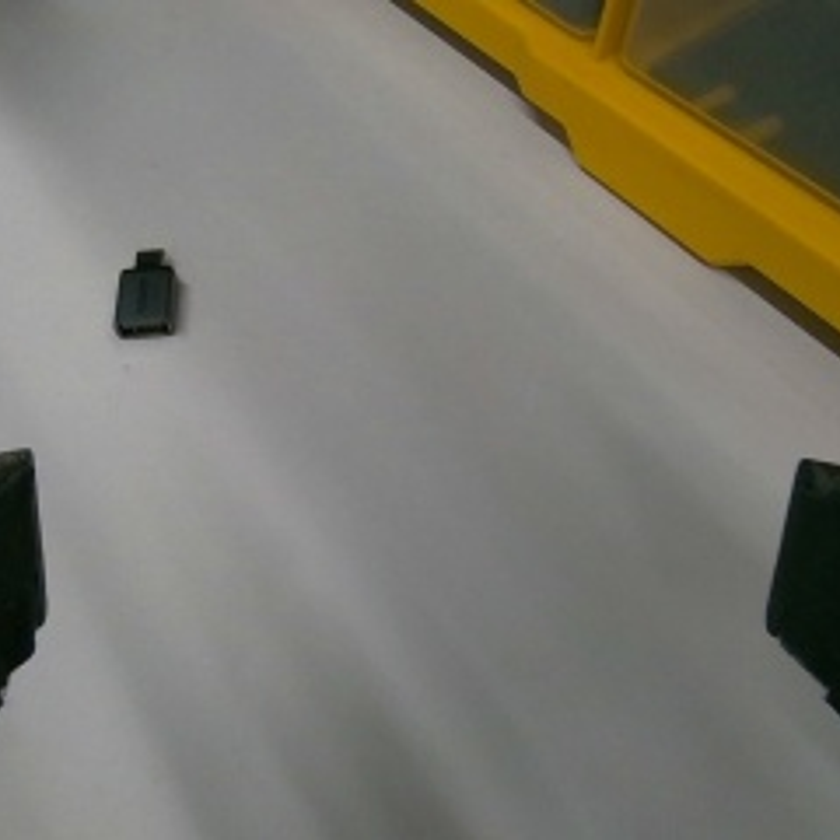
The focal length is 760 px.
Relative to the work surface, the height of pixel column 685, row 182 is two centimetres.
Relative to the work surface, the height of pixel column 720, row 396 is zero centimetres.
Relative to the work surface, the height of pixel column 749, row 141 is three centimetres.
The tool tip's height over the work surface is six centimetres.
